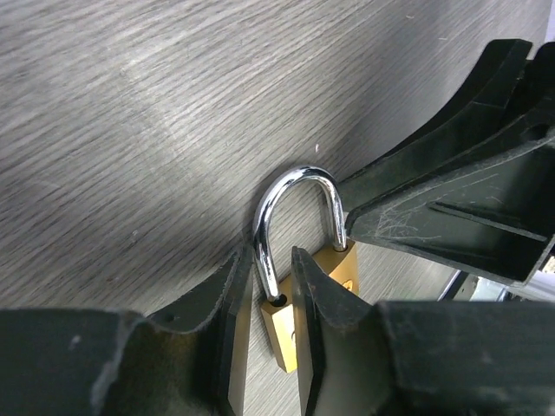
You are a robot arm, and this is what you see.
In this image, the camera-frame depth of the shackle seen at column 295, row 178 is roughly 0.153 m.
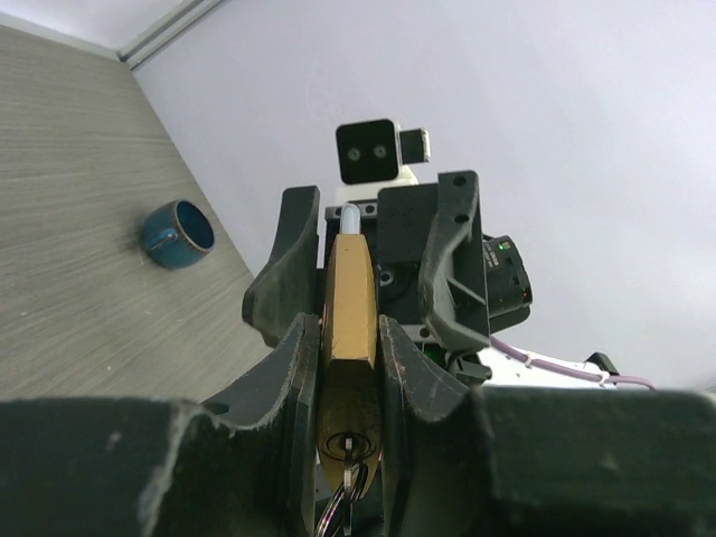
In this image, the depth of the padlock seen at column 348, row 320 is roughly 0.110 m.
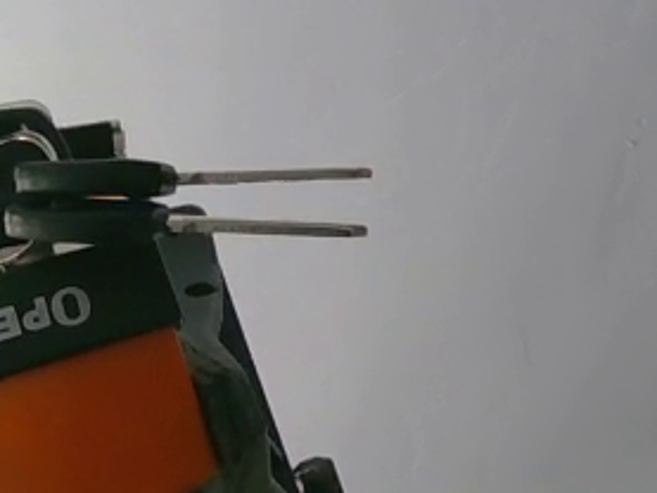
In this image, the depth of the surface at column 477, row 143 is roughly 0.544 m.
